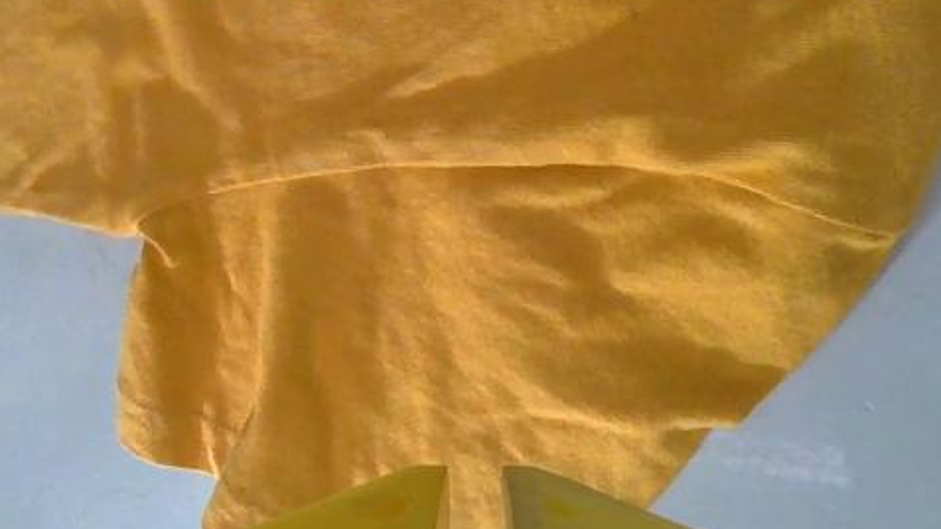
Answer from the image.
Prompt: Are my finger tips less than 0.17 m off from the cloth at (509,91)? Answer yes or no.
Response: yes

